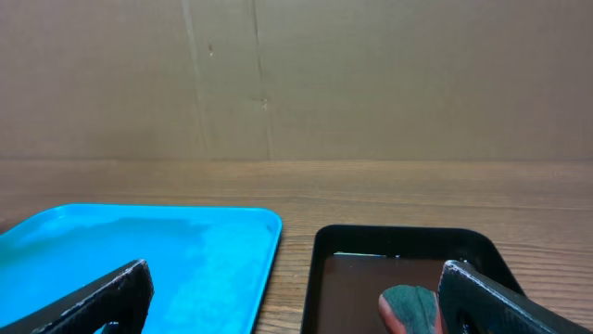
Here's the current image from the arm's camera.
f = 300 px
The distance between the camera and the surface at x=251, y=248 comes out to 39.4 centimeters.
From the lens, the surface at x=162, y=272 is about 36.4 centimeters away.
The depth at the surface at x=124, y=139 is 71.7 centimeters.
Relative to the camera, the surface at x=239, y=307 sits at a depth of 30.8 centimeters.
The surface at x=32, y=189 sits 61.5 centimeters from the camera.
Seen from the camera, the surface at x=291, y=244 lies at a depth of 39.7 centimeters.
The distance between the lens and the surface at x=363, y=260 is 35.6 centimeters.
